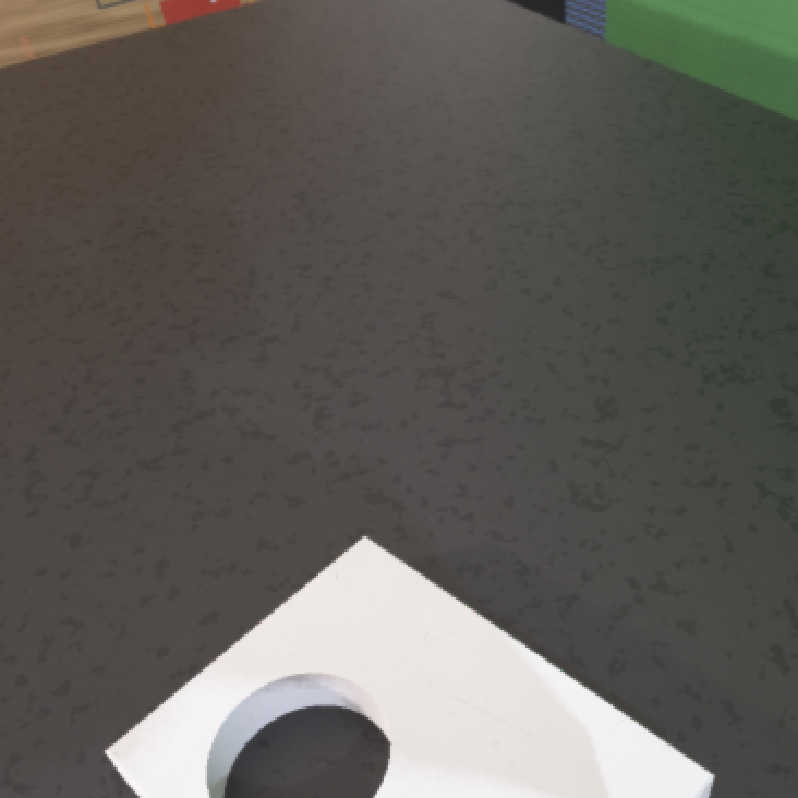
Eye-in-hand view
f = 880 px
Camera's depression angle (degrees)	39 deg
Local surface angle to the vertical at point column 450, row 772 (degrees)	90 deg
